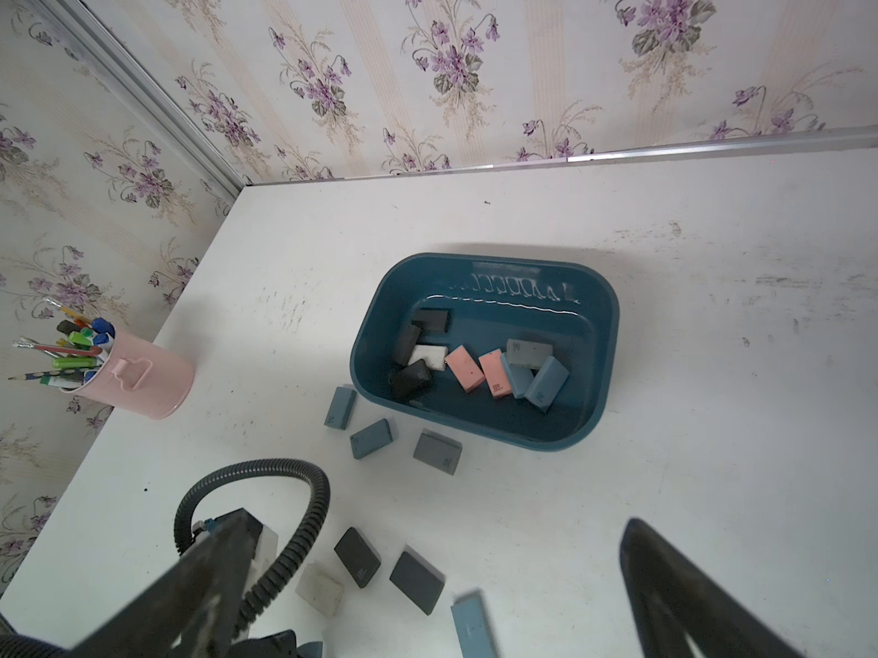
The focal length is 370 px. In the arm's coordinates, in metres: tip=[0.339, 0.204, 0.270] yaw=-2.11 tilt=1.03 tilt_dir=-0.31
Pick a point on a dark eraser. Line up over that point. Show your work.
Dark eraser: at (355, 554)
Going straight down, the gripper lands at: (538, 556)
Offset right in the image: about -0.169 m
Offset up in the image: about -0.001 m
Image right, in the arm's axes = (cos(yaw), sin(yaw)) = (cos(-2.11), sin(-2.11)) = (-0.513, -0.858)
Image up, in the arm's axes = (-sin(yaw), cos(yaw)) = (0.858, -0.513)
Move = offset right * image right + offset up * image up = -0.169 * (-0.513, -0.858) + (-0.001) * (0.858, -0.513) = (0.086, 0.146) m
New position = tip + move = (0.339, 0.204) + (0.086, 0.146) = (0.425, 0.350) m
Distance to move = sqrt(0.086^2 + 0.146^2) = 0.169 m
Lined up already (within 0.02 m)? 0.169 >= 0.02, so no
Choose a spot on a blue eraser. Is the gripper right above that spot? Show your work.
Blue eraser: at (551, 377)
Going straight down, the gripper lands at: (538, 556)
Offset right in the image: about 0.031 m
Offset up in the image: about 0.136 m
Image right, in the arm's axes = (cos(yaw), sin(yaw)) = (cos(-2.11), sin(-2.11)) = (-0.513, -0.858)
Image up, in the arm's axes = (-sin(yaw), cos(yaw)) = (0.858, -0.513)
Move = offset right * image right + offset up * image up = 0.031 * (-0.513, -0.858) + 0.136 * (0.858, -0.513) = (0.101, -0.096) m
New position = tip + move = (0.339, 0.204) + (0.101, -0.096) = (0.440, 0.108) m
Distance to move = sqrt(0.101^2 + (-0.096)^2) = 0.139 m
Lined up (within 0.02 m)? 0.139 >= 0.02, so no
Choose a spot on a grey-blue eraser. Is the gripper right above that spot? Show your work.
Grey-blue eraser: at (370, 439)
Going straight down, the gripper lands at: (538, 556)
Offset right in the image: about -0.161 m
Offset up in the image: about 0.100 m
Image right, in the arm's axes = (cos(yaw), sin(yaw)) = (cos(-2.11), sin(-2.11)) = (-0.513, -0.858)
Image up, in the arm's axes = (-sin(yaw), cos(yaw)) = (0.858, -0.513)
Move = offset right * image right + offset up * image up = -0.161 * (-0.513, -0.858) + 0.100 * (0.858, -0.513) = (0.168, 0.087) m
New position = tip + move = (0.339, 0.204) + (0.168, 0.087) = (0.507, 0.291) m
Distance to move = sqrt(0.168^2 + 0.087^2) = 0.189 m
Lined up (within 0.02 m)? 0.189 >= 0.02, so no
